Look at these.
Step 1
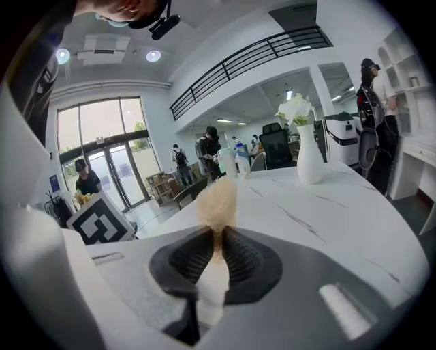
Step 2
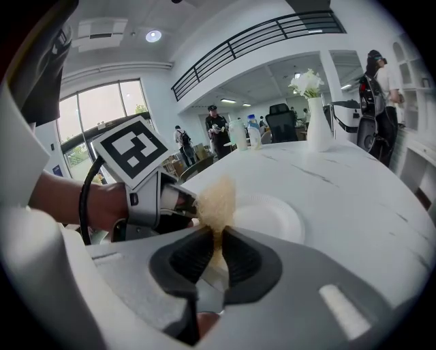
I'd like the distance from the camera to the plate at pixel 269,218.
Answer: 153 millimetres
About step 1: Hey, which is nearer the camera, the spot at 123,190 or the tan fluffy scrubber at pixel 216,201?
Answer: the tan fluffy scrubber at pixel 216,201
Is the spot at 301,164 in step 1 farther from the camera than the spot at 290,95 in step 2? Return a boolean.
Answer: false
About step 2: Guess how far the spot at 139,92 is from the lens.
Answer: 2961 millimetres
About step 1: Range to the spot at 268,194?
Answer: 343 millimetres
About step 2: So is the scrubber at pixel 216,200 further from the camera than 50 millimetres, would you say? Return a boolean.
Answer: true
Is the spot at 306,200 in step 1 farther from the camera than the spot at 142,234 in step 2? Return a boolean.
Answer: true
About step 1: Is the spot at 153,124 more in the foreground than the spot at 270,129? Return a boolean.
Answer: false
